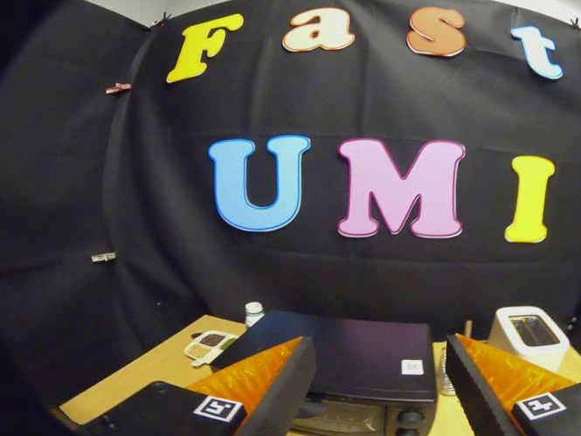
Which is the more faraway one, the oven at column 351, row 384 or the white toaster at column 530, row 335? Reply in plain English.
the white toaster

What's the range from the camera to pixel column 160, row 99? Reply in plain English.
98.9 cm or so.

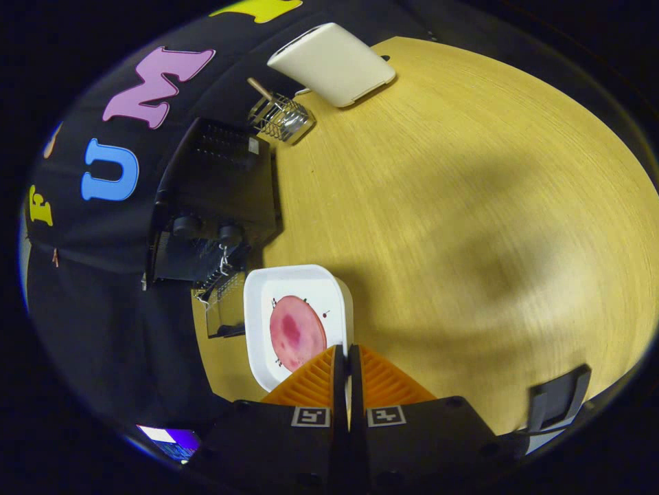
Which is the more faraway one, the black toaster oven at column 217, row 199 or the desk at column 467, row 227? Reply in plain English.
the black toaster oven

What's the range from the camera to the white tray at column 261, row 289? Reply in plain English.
24.3 cm or so.

